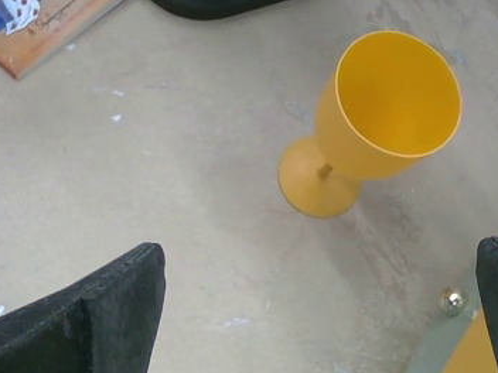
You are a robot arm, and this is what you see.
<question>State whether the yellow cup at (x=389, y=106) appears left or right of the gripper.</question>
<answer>right</answer>
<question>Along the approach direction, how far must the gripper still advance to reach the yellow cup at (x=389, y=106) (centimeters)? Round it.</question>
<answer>21 cm</answer>
